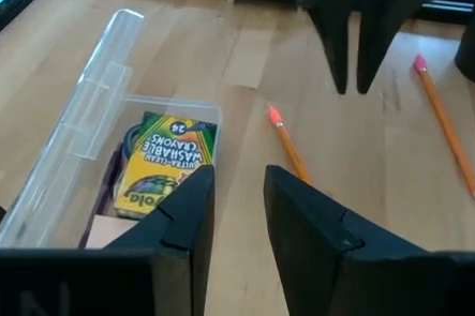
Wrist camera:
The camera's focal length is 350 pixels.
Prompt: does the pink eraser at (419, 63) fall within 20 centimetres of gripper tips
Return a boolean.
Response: False

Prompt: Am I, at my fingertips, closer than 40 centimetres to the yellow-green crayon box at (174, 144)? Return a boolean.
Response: True

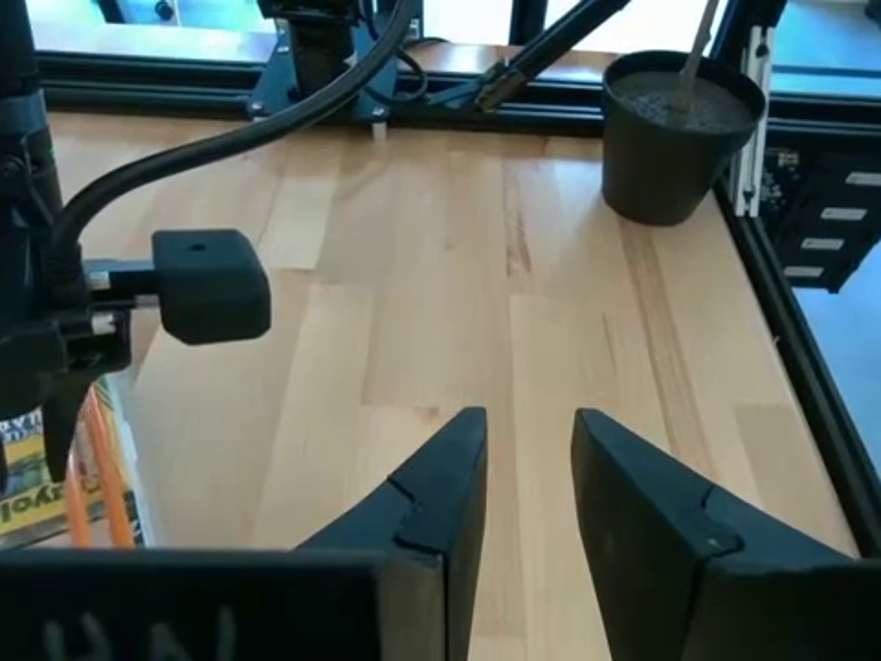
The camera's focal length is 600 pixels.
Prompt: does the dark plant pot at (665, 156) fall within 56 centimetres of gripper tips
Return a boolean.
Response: True

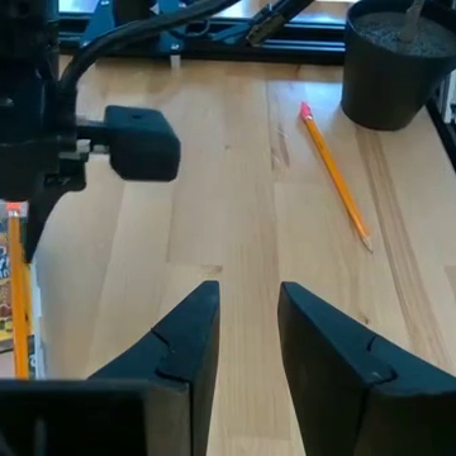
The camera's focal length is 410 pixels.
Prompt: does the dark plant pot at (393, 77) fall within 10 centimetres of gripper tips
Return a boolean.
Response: False

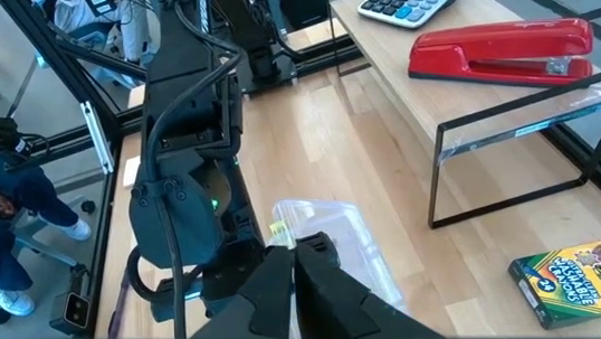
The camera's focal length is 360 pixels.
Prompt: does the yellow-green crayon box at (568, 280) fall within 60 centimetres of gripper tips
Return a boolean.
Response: True

